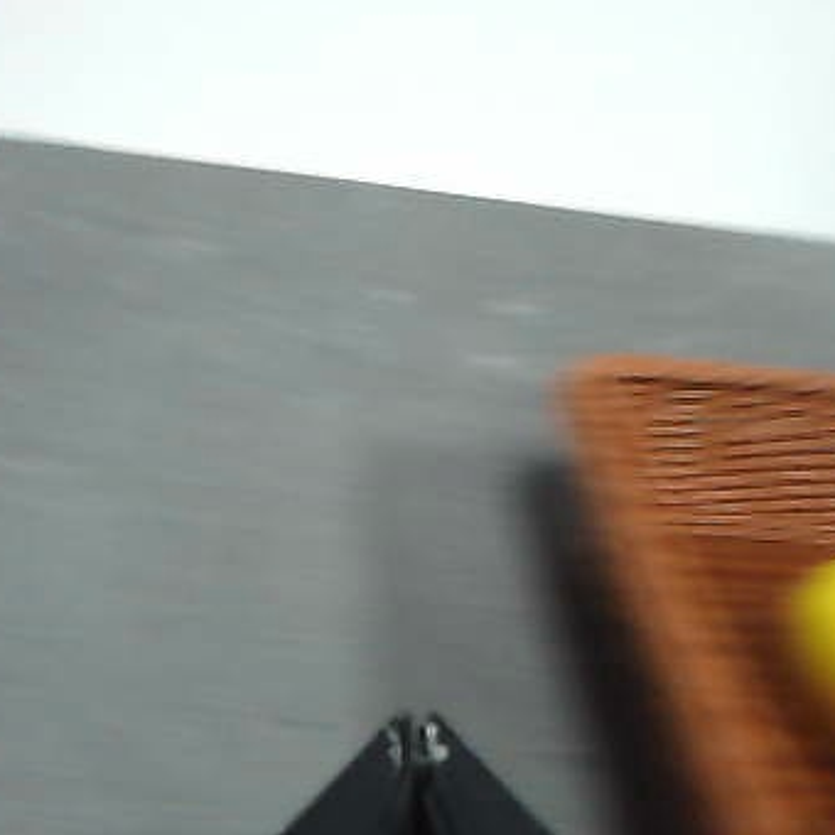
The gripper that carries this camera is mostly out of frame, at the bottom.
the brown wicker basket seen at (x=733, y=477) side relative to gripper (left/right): Right
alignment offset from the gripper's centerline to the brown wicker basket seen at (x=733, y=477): 0.112 m right, 0.052 m down
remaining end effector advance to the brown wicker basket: 0.276 m
